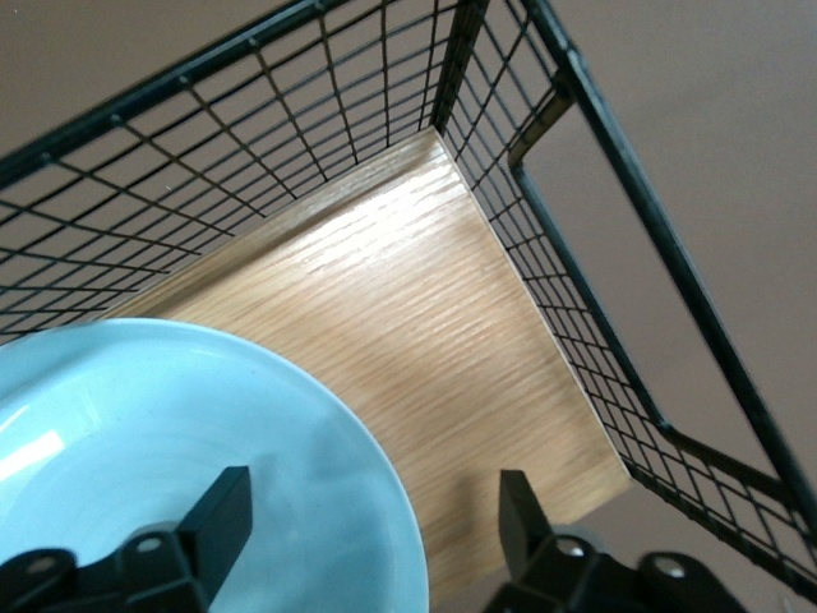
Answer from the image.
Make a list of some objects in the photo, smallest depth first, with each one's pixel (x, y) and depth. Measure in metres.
1. light blue plate: [109, 431], 0.168 m
2. black wire basket: [632, 460], 0.179 m

